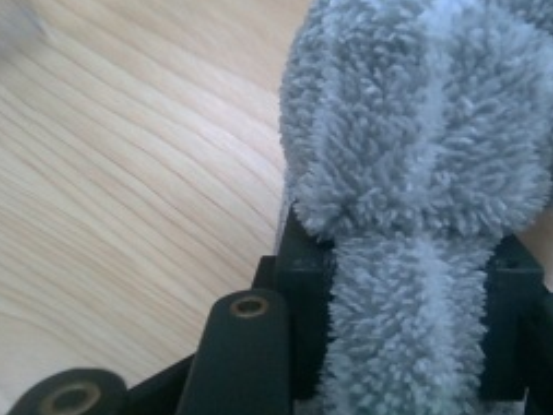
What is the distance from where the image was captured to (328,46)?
0.074 m

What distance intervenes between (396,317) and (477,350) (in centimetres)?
1.4

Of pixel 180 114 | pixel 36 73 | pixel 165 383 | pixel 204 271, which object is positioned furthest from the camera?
pixel 36 73

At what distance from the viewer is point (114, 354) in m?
0.172

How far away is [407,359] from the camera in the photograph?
0.070m

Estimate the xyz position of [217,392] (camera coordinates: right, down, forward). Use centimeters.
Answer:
(-0.7, 2.1, 5.7)

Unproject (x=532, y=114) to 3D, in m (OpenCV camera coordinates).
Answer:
(0.040, -0.015, 0.069)

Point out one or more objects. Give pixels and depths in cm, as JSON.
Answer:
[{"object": "grey cloth", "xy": [451, 147], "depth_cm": 7.1}]

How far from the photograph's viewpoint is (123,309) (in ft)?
0.581

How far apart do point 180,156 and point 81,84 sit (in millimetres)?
59

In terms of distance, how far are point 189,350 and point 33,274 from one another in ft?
0.220

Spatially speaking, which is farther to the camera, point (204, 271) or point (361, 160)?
point (204, 271)

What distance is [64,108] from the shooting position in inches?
8.33

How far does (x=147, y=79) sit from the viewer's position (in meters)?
0.209

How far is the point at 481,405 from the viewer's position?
2.87 inches

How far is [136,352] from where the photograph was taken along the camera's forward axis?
17.1 cm

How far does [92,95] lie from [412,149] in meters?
0.173

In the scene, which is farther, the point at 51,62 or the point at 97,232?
the point at 51,62
